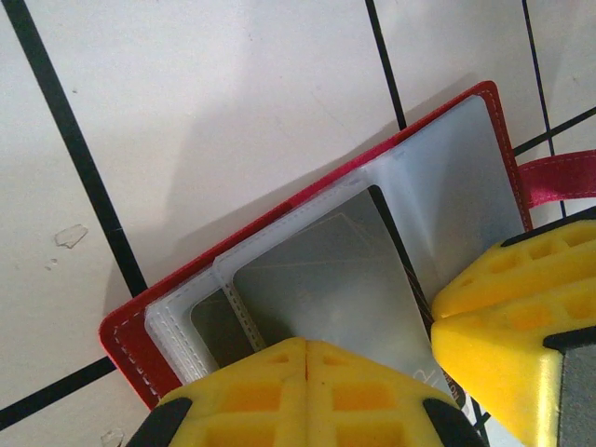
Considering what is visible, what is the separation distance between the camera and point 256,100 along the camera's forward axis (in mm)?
102

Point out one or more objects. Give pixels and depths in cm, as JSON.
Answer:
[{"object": "white tiled counter", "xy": [233, 93], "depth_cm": 9.8}, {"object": "red card holder", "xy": [447, 177], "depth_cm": 12.9}, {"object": "silvery card", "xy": [326, 289], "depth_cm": 10.1}]

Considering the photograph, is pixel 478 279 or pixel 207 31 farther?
pixel 478 279

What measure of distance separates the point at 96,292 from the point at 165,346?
0.02 metres

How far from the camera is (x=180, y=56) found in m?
0.09

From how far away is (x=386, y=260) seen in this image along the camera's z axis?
0.11 metres

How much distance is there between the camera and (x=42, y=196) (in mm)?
77

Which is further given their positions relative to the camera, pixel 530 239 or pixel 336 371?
pixel 530 239

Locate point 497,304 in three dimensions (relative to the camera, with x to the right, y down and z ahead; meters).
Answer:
(0.059, 0.023, 0.106)

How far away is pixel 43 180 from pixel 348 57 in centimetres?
9.3

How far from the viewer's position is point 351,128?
11.9 centimetres

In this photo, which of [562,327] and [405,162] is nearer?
[562,327]

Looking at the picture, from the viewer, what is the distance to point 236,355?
0.292ft

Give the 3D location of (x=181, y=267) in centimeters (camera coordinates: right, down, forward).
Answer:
(-2.9, 1.0, 9.1)

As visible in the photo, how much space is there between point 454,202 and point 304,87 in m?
0.07

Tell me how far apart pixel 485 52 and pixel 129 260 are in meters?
0.16

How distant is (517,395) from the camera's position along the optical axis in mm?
93

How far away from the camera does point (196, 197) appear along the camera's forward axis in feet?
0.31
